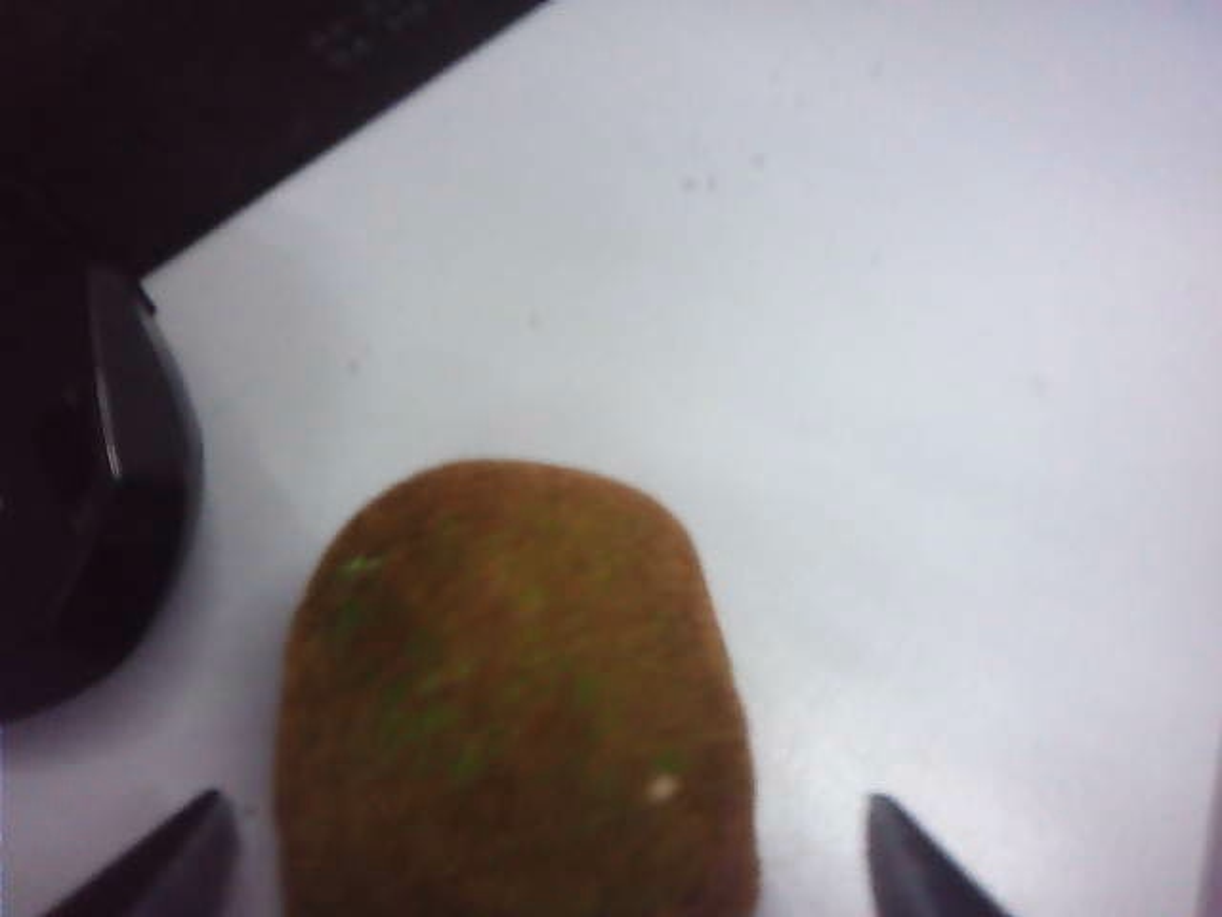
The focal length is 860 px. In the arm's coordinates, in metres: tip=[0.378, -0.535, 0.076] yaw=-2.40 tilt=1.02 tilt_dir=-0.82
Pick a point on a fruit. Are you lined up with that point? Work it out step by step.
Fruit: at (516, 690)
Going straight down, the gripper lands at: (542, 808)
Error right in the picture ≈ -0.003 m
Error up in the picture ≈ 0.009 m
Picture right, in the arm's axes = (cos(yaw), sin(yaw)) = (cos(-2.40), sin(-2.40)) = (-0.737, -0.675)
Picture up, in the arm's axes = (-sin(yaw), cos(yaw)) = (0.675, -0.737)
Move = error right × picture right + error up × picture up = -0.003 × (-0.737, -0.675) + 0.009 × (0.675, -0.737) = (0.008, -0.005) m
Target = tip + move = (0.378, -0.535) + (0.008, -0.005) = (0.386, -0.540) m
Length of the move = √(0.008² + (-0.005)²) = 0.009 m
Lined up (within 0.02 m)? 0.009 < 0.02, so yes
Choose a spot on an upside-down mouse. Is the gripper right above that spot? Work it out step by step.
Upside-down mouse: at (96, 518)
Going straight down, the gripper lands at: (542, 808)
Error right in the picture ≈ -0.057 m
Error up in the picture ≈ 0.031 m
Picture right, in the arm's axes = (cos(yaw), sin(yaw)) = (cos(-2.40), sin(-2.40)) = (-0.737, -0.675)
Picture up, in the arm's axes = (-sin(yaw), cos(yaw)) = (0.675, -0.737)
Move = error right × picture right + error up × picture up = -0.057 × (-0.737, -0.675) + 0.031 × (0.675, -0.737) = (0.063, 0.016) m
Target = tip + move = (0.378, -0.535) + (0.063, 0.016) = (0.441, -0.519) m
Length of the move = √(0.063² + 0.016²) = 0.065 m
Lined up (within 0.02 m)? 0.065 ≥ 0.02, so no
